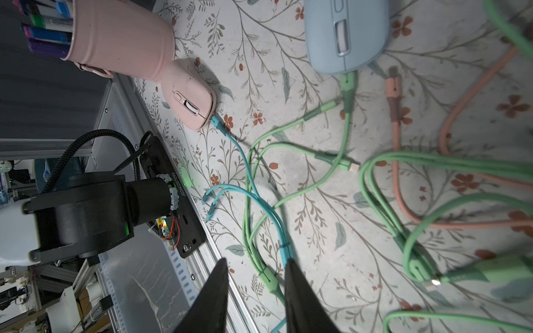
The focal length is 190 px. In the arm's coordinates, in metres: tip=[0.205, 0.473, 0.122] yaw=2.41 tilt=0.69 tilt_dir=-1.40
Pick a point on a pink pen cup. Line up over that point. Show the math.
Pink pen cup: at (123, 39)
Going straight down, the gripper lands at: (318, 212)
Error right in the picture ≈ -0.226 m
Error up in the picture ≈ 0.186 m
Picture right, in the arm's axes = (cos(yaw), sin(yaw)) = (cos(2.41), sin(2.41)) = (-0.744, 0.668)
Picture up, in the arm's axes = (-sin(yaw), cos(yaw)) = (-0.668, -0.744)
Move = error right × picture right + error up × picture up = -0.226 × (-0.744, 0.668) + 0.186 × (-0.668, -0.744) = (0.044, -0.289) m
Target = tip + move = (0.205, 0.473) + (0.044, -0.289) = (0.249, 0.184) m
Distance to move = √(0.044² + (-0.289)²) = 0.292 m
Already lined up (within 0.02 m)? 0.292 ≥ 0.02, so no
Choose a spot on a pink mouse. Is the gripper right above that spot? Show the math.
Pink mouse: at (189, 95)
Going straight down, the gripper lands at: (318, 212)
Error right in the picture ≈ -0.153 m
Error up in the picture ≈ 0.121 m
Picture right, in the arm's axes = (cos(yaw), sin(yaw)) = (cos(2.41), sin(2.41)) = (-0.744, 0.668)
Picture up, in the arm's axes = (-sin(yaw), cos(yaw)) = (-0.668, -0.744)
Move = error right × picture right + error up × picture up = -0.153 × (-0.744, 0.668) + 0.121 × (-0.668, -0.744) = (0.033, -0.192) m
Target = tip + move = (0.205, 0.473) + (0.033, -0.192) = (0.238, 0.281) m
Distance to move = √(0.033² + (-0.192)²) = 0.195 m
Lined up (within 0.02 m)? 0.195 ≥ 0.02, so no
